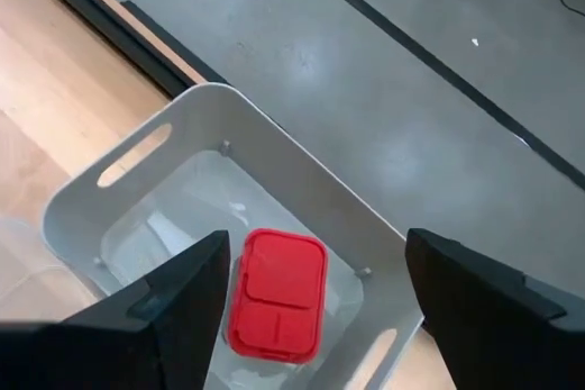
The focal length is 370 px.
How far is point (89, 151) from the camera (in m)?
0.279
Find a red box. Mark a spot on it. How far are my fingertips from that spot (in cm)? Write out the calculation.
Where the fingertips would meet: pixel (313, 251), depth ≈ 10.9 cm
Red box: pixel (280, 293), depth ≈ 18.9 cm
Forward = object depth - fingertip depth = 18.9 - 10.9 = 8.0 cm
Right of the fingertips ≈ -1.0 cm
Down from the fingertips ≈ 3.6 cm
Straight-line distance = sqrt(forward^2 + right^2 + down^2) = sqrt(8.0^2 + (-1.0)^2 + 3.6^2) = 8.8 cm
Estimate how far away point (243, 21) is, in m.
1.448
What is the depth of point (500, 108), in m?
1.574
